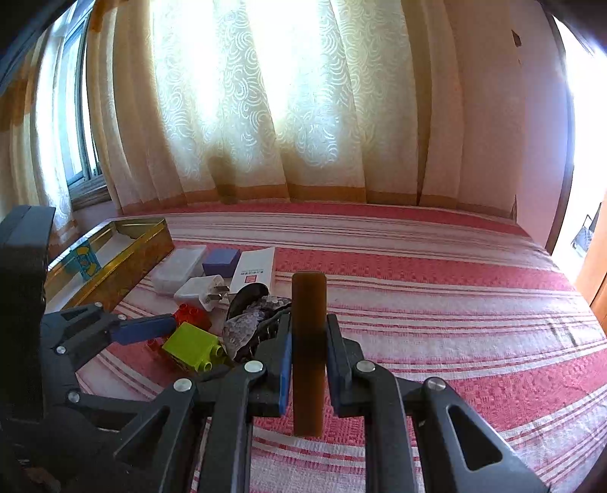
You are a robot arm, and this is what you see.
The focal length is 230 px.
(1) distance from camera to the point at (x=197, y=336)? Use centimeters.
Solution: ~15.4 cm
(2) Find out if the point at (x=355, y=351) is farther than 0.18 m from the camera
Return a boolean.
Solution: False
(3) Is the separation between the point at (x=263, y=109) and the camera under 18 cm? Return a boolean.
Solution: False
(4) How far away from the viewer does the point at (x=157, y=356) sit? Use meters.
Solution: ~0.167 m
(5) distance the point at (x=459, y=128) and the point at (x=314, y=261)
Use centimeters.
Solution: ~35.1 cm
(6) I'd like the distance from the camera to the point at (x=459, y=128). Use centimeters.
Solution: ~29.4 cm
